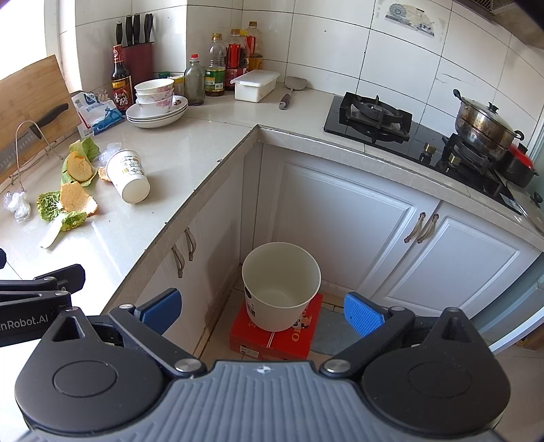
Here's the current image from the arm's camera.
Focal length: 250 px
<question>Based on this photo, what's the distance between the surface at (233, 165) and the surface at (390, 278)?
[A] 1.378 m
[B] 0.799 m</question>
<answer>B</answer>
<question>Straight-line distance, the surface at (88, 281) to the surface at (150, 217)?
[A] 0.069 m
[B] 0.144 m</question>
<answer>B</answer>
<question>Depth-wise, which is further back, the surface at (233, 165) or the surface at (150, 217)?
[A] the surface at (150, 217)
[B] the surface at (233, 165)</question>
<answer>B</answer>
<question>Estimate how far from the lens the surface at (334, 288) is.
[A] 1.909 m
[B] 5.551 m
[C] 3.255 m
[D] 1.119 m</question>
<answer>D</answer>
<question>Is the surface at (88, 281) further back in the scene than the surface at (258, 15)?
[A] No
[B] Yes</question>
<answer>A</answer>
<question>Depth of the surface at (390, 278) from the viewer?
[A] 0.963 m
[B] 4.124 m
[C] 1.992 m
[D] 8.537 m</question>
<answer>A</answer>
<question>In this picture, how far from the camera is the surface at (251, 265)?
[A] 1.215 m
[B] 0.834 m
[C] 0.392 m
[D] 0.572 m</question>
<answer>B</answer>
